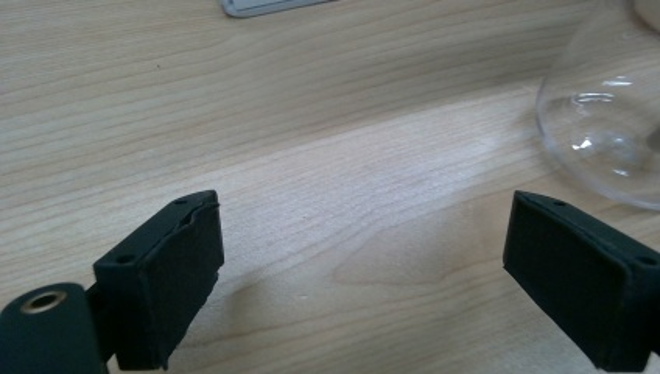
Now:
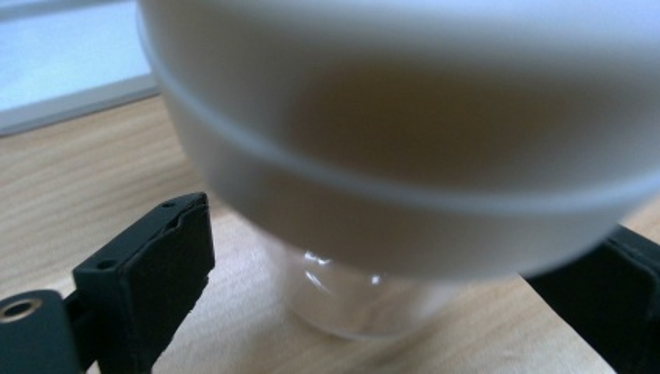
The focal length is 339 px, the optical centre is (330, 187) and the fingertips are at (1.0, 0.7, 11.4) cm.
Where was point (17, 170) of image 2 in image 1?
[255, 49]
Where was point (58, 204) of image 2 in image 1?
[298, 79]
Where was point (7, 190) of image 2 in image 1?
[243, 67]
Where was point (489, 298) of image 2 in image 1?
out of view
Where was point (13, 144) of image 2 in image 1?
[252, 24]
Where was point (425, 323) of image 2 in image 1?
out of view
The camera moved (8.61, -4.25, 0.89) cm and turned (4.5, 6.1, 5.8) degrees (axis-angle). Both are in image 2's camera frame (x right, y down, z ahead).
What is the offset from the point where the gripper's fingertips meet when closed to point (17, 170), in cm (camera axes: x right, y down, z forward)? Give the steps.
Same point in image 1: (255, 49)
Lens distortion: small
Without the rotation = (255, 49) rotated by (-4.5, -6.1, -5.8) degrees = (206, 85)
Shift in x = 206 − 17 = 189 px
Pixels from centre = 206 − 330 = -124 px
Depth = (focal length × move right − pixels from centre × move ahead) / shift = (339 × 8.61 − (-124) × 0.89) / 189 = (2918.79 − (-110.36)) / 189 = 3029.15 / 189 = 16.0 cm
Right of the camera = (x − centre x) × depth / focal length = (17 − 330) × 16.0 / 339 = -14.8 cm
Down from the camera = (y − centre y) × depth / focal length = (170 − 187) × 16.0 / 339 = -0.8 cm
Offset = (right, down, depth) − fingertips = (-14.8, -0.8, 16.0) − (1.0, 0.7, 11.4) = (-15.8, -1.5, 4.6) cm
Between the fingers? no
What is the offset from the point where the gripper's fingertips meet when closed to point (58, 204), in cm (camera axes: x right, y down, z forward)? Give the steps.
Same point in image 1: (298, 79)
Lens distortion: small
Without the rotation = (298, 79) rotated by (-4.5, -6.1, -5.8) degrees = (253, 112)
Shift in x = 253 − 58 = 195 px
Pixels from centre = 253 − 330 = -77 px
Depth = (focal length × move right − pixels from centre × move ahead) / shift = (339 × 8.61 − (-77) × 0.89) / 195 = (2918.79 − (-68.53)) / 195 = 2987.32 / 195 = 15.3 cm
Right of the camera = (x − centre x) × depth / focal length = (58 − 330) × 15.3 / 339 = -12.3 cm
Down from the camera = (y − centre y) × depth / focal length = (204 − 187) × 15.3 / 339 = 0.8 cm
Offset = (right, down, depth) − fingertips = (-12.3, 0.8, 15.3) − (1.0, 0.7, 11.4) = (-13.3, 0.1, 3.9) cm
Between the fingers? no
